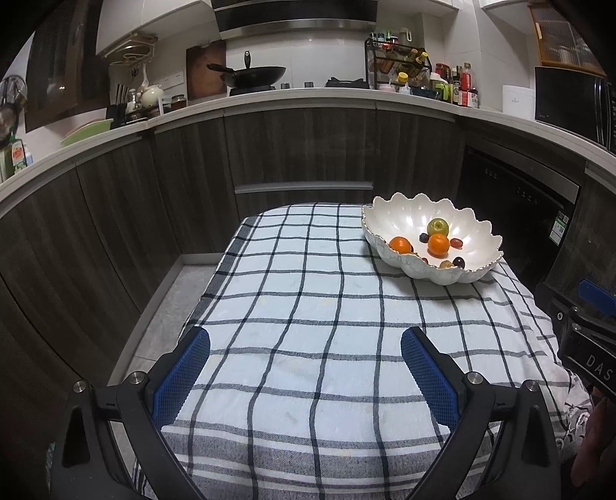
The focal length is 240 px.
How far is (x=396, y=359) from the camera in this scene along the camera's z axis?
9.76 inches

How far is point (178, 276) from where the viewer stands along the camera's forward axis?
113.7cm

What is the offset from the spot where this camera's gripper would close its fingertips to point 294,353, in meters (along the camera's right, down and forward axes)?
(-0.013, 0.074, 0.135)

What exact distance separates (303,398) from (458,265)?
1.069 feet

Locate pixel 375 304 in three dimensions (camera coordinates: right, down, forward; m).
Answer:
(0.102, 0.062, 0.327)

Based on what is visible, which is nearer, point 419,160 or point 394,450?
point 394,450

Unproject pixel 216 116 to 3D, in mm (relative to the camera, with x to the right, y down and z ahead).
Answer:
(-348, -573, 757)

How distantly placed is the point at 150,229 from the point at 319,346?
3.184ft

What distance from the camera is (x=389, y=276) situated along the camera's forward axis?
375mm

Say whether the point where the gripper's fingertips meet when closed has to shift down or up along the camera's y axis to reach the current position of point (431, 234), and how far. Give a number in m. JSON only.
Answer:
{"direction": "up", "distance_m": 0.090}

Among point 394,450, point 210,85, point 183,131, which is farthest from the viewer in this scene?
point 210,85

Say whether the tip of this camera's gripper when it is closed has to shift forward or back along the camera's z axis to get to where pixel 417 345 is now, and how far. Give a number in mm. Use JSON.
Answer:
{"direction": "back", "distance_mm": 42}

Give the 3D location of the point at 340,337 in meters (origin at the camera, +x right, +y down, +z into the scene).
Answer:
(0.045, 0.095, 0.284)

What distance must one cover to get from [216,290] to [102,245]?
0.621 meters

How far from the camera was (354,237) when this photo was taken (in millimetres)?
477

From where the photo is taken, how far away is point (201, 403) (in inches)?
8.10

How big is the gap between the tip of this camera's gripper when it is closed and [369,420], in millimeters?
152

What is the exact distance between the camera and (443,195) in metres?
0.923

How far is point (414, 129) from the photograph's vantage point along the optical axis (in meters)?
0.765

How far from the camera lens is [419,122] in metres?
0.742

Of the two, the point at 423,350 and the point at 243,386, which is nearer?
the point at 423,350

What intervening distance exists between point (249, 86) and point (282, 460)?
1267mm

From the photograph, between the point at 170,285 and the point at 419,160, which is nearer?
the point at 419,160

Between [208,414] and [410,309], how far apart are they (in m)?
0.296

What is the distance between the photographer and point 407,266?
0.324m

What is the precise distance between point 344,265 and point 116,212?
0.834 metres

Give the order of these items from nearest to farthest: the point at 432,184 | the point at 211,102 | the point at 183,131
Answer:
the point at 211,102, the point at 183,131, the point at 432,184
